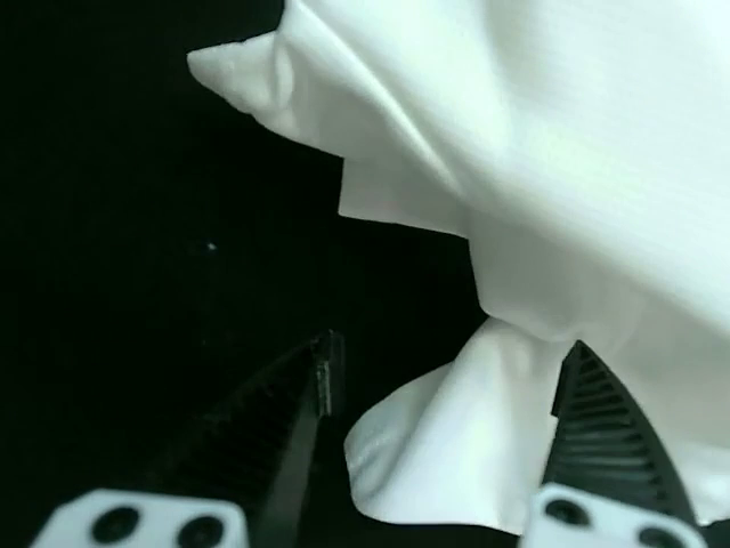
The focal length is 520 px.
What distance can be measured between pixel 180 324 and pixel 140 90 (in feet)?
0.238

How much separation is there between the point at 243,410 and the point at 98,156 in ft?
0.330

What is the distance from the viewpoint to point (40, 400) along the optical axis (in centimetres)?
17.3

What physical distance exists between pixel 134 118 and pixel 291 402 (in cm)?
10.3

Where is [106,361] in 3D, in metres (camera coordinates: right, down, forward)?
(-0.083, 0.031, 0.171)

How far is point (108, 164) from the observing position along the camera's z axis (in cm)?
15.8

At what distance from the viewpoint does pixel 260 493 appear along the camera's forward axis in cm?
8.4

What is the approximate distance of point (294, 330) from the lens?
169 mm

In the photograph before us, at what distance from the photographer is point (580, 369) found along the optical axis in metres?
0.112

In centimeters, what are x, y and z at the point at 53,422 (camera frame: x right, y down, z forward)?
(-10.3, 5.3, 17.5)

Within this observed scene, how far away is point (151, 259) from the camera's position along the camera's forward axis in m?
0.164

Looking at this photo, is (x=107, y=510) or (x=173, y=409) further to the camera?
(x=173, y=409)

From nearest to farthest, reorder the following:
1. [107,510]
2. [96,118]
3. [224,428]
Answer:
1. [107,510]
2. [224,428]
3. [96,118]

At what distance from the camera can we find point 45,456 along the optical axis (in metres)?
0.178

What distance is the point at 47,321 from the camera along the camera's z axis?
6.60 inches

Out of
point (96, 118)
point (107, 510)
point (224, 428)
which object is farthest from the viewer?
point (96, 118)

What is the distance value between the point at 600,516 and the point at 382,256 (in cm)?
10.3

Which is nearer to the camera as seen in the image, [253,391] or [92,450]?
[253,391]

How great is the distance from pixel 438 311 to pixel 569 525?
9.9cm

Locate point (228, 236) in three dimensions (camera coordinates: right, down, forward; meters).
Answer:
(-0.041, -0.009, 0.163)

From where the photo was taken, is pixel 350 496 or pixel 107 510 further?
pixel 350 496

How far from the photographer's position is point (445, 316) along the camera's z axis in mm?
168

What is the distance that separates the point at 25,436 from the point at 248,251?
101 mm
